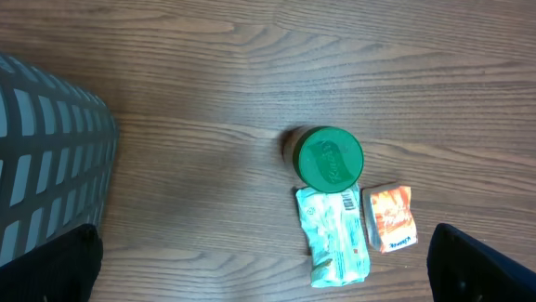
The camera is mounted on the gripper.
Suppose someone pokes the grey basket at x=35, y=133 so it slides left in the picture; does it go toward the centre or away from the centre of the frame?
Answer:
Away from the centre.
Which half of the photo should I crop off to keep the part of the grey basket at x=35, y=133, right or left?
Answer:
Right.
